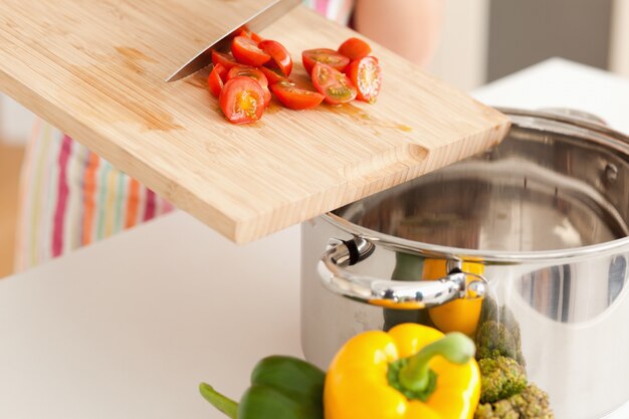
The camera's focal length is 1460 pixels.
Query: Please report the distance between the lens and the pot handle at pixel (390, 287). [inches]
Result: 30.6 in.
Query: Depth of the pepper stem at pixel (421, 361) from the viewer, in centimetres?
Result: 74.5 cm.
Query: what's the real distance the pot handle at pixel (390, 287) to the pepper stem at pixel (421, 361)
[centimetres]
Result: 5.0 cm.
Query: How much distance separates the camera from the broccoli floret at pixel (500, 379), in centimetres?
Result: 79.3 cm.
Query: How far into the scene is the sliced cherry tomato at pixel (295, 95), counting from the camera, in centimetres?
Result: 89.0 cm.
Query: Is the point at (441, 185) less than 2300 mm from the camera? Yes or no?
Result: Yes.
